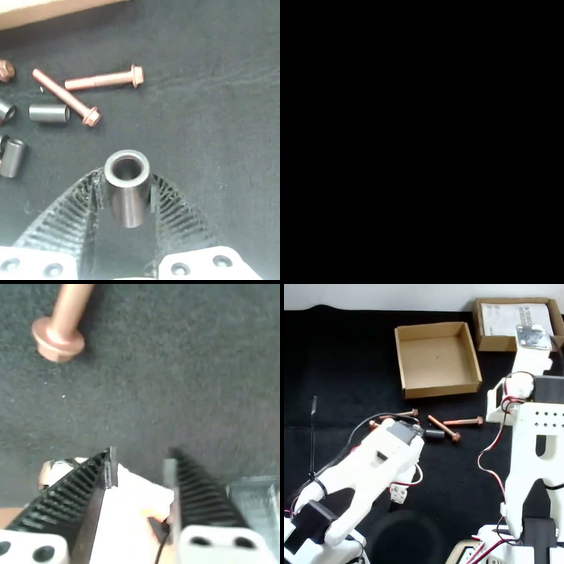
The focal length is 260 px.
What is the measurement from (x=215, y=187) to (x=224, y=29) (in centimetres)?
15.3

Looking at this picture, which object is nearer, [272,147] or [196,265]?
[196,265]

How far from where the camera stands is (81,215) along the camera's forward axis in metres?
0.097

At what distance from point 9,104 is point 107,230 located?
0.534 ft

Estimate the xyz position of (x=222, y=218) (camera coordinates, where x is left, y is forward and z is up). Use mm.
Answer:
(-85, 277, -81)

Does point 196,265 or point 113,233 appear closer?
point 196,265

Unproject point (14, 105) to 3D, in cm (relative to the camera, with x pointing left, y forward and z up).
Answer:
(12.5, 26.1, 3.4)

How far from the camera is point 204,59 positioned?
0.254m

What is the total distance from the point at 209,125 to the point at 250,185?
0.074 metres

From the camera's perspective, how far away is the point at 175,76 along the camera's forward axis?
25.7 cm

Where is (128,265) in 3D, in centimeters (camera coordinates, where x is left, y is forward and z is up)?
(1.2, 28.8, -13.5)

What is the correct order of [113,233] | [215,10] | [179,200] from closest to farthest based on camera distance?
1. [179,200]
2. [215,10]
3. [113,233]

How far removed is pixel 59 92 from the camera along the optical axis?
254 millimetres

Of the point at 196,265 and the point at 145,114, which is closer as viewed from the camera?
the point at 196,265

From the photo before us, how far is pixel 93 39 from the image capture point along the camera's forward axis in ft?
0.836

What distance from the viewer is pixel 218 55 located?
25.3cm

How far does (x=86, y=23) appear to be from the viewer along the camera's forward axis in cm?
25.3

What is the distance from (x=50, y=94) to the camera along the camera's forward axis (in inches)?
10.43

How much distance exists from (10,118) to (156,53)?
16.3 cm

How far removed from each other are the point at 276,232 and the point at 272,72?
161mm

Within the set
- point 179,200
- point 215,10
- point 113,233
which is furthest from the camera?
point 113,233

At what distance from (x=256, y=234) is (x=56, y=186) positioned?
21.3 centimetres

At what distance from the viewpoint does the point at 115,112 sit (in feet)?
0.870
